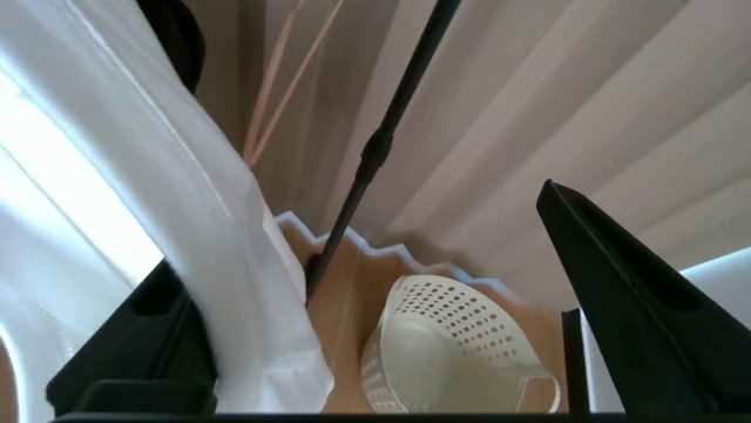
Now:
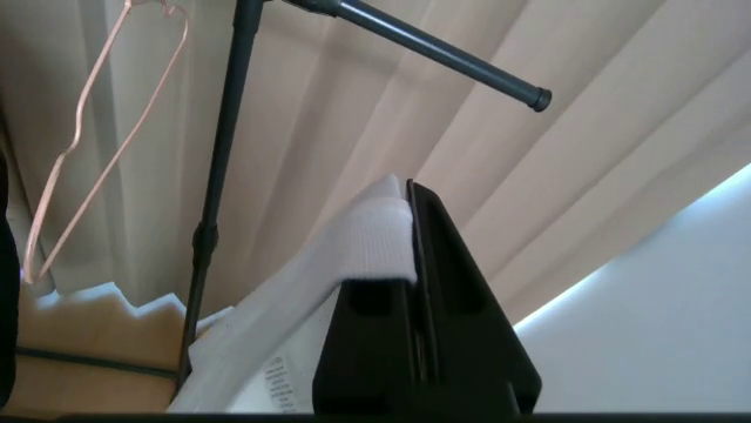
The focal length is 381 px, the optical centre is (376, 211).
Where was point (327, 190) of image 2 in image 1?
[479, 112]
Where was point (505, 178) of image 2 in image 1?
[719, 102]
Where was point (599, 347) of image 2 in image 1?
out of view
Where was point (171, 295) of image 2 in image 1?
[293, 214]
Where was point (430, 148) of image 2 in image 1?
[624, 61]
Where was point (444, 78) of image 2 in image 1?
out of view
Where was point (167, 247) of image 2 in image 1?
[295, 166]
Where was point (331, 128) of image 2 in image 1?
[500, 34]
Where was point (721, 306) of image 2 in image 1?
out of view
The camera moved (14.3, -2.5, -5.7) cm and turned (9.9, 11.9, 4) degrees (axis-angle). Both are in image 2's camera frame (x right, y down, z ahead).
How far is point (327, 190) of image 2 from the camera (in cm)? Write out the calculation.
Same point in image 1: (479, 112)
Lens distortion: small
Without the rotation = (479, 112) rotated by (-9.9, -11.9, -4) degrees = (391, 178)
Parallax in x = 391 - 327 = 64 px
Pixels from centre = 391 - 376 = 15 px
Depth = (focal length * move right - pixels from centre * move ahead) / parallax = (381 * 14.3 - 15 * (-5.7)) / 64 = (5448.3 - (-85.5)) / 64 = 5533.8 / 64 = 86.5 cm
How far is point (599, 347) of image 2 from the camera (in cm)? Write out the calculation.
Same point in image 1: out of view, so can't triangulate
Estimated depth: about 98.0 cm
